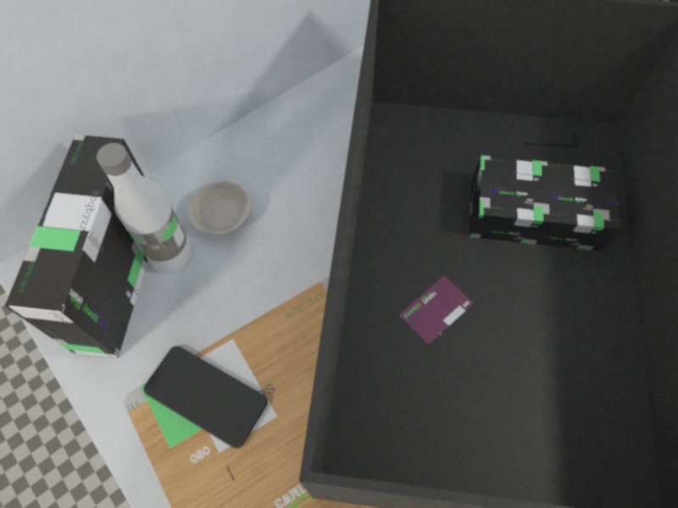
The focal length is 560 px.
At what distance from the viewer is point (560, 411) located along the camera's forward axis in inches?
26.96

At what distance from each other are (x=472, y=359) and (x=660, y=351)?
0.721ft

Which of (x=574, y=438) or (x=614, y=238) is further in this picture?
(x=614, y=238)

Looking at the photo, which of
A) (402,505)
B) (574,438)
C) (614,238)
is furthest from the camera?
(614,238)

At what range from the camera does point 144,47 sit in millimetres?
686

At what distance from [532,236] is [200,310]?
0.46 m

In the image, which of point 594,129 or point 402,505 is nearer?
point 402,505

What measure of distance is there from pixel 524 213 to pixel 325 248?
271 millimetres

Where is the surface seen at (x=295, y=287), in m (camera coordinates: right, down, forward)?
(-0.059, 0.045, 0.766)

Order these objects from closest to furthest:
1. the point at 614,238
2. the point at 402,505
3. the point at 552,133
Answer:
the point at 402,505 < the point at 614,238 < the point at 552,133

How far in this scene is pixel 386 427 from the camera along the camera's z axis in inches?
26.67

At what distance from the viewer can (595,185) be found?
0.75 m

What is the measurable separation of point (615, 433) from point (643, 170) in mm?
354

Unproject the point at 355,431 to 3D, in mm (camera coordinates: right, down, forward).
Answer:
(20, 213, 676)

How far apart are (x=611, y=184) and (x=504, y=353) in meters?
0.27

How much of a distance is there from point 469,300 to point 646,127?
34.6 centimetres

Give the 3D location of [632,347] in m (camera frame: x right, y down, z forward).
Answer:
(0.374, 0.119, 0.720)

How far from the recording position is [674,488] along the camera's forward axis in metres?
0.62

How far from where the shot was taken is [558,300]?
74.9cm

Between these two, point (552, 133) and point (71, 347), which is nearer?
point (71, 347)

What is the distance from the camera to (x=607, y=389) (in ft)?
2.29

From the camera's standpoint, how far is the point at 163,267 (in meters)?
0.76

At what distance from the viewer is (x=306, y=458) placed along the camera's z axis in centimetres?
45.7
